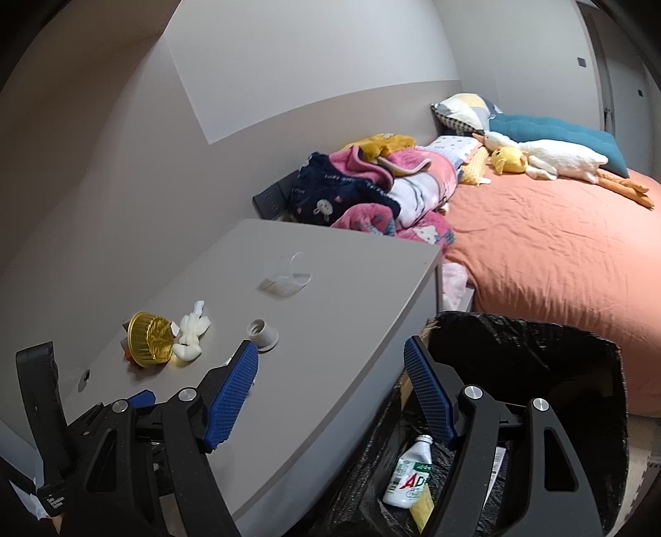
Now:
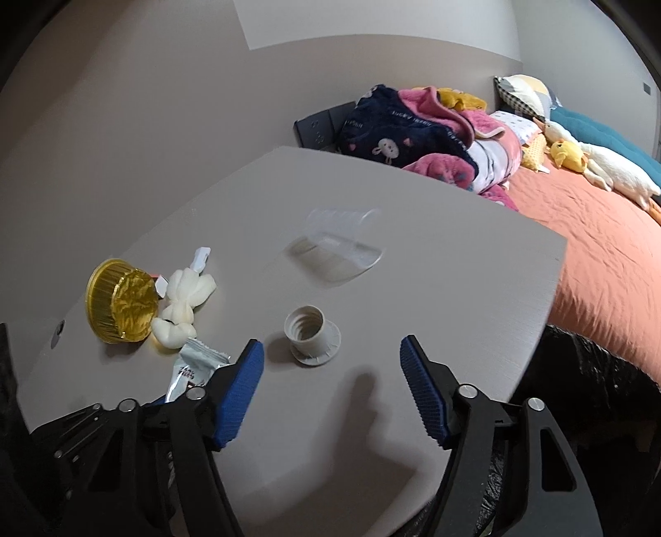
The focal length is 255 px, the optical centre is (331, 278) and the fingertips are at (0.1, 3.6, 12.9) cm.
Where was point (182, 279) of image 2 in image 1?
[189, 320]
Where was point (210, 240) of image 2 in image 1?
[205, 293]
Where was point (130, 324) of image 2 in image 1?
[158, 351]
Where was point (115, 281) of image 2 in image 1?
[147, 323]
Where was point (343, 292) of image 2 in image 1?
[285, 306]
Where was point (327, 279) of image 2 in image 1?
[282, 295]
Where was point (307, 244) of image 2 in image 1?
[269, 282]
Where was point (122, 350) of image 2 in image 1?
[149, 373]
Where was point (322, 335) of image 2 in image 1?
[265, 330]
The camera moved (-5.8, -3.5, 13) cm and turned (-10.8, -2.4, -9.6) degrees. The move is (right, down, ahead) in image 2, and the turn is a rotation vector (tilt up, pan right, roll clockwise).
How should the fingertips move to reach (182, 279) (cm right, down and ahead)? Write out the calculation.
Match in image 1: (189, 320)
Lens distortion: too large to triangulate
Estimated depth ≈ 19.0 cm
Right of the camera ≈ -12.7 cm
Down from the camera ≈ 0.1 cm
Offset = (right, down, depth) - fingertips = (-12.7, 0.1, 19.0) - (0.1, 3.6, 12.9) = (-12.8, -3.5, 6.1) cm
Would the fingertips close on that exact spot? no
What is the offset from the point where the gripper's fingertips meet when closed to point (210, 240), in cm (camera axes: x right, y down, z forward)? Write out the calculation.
Match in image 1: (205, 293)
Lens distortion: too large to triangulate
Estimated depth ≈ 27.3 cm
Right of the camera ≈ -14.1 cm
Down from the camera ≈ -4.5 cm
Offset = (right, down, depth) - fingertips = (-14.1, -4.5, 27.3) - (0.1, 3.6, 12.9) = (-14.2, -8.1, 14.4) cm
Would the fingertips close on that exact spot? no
